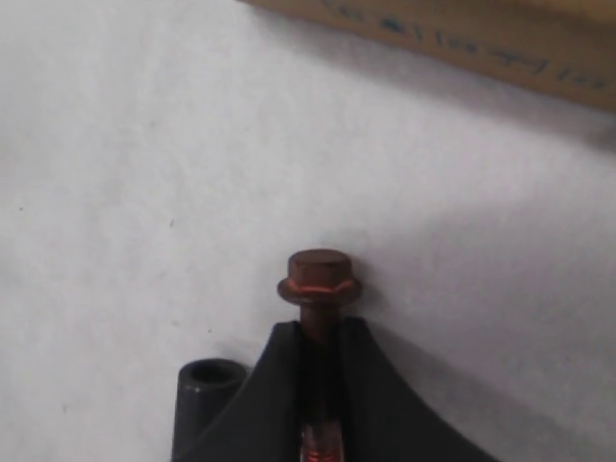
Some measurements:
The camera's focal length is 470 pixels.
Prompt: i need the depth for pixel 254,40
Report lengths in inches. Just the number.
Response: 4.5

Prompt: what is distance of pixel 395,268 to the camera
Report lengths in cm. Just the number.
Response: 11.2

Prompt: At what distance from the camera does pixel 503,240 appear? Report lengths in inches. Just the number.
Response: 4.1

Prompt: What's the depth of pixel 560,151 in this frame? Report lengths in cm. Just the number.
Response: 10.0

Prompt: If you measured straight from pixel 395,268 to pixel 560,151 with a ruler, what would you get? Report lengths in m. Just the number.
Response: 0.044

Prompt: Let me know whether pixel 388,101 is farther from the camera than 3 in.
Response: Yes

